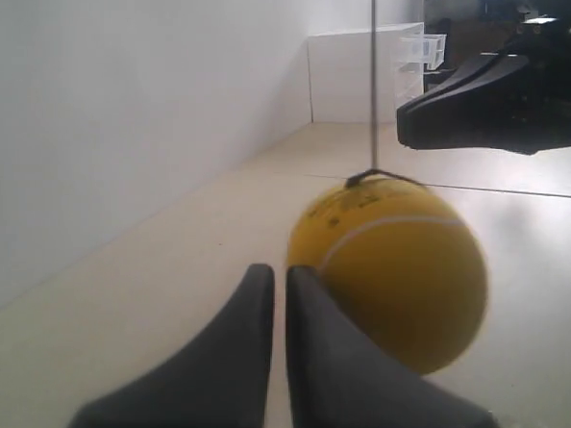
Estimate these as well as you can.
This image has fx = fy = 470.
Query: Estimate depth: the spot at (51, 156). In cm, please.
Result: I'd say 59.0 cm.
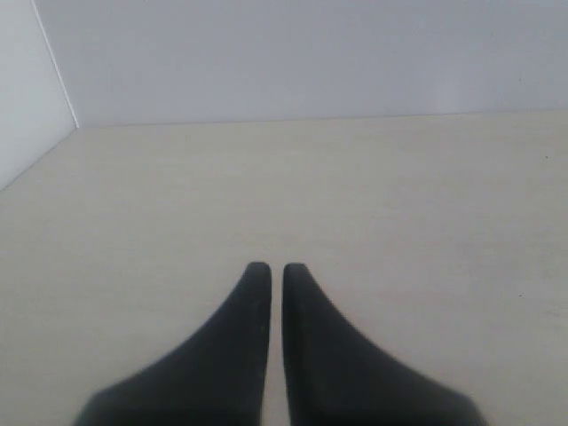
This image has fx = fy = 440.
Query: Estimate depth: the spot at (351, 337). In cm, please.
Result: I'd say 8.0 cm.
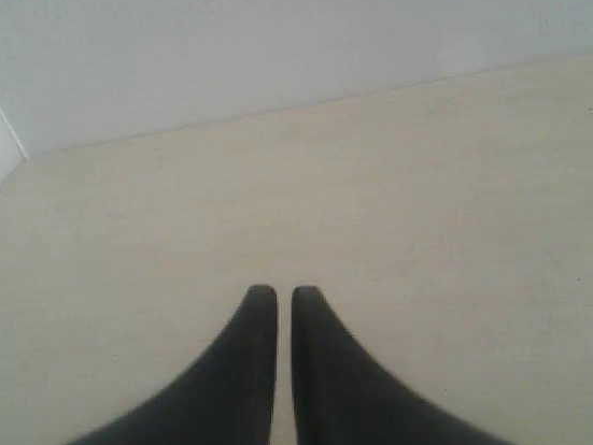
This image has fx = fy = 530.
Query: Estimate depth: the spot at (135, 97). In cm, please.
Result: I'd say 66.1 cm.
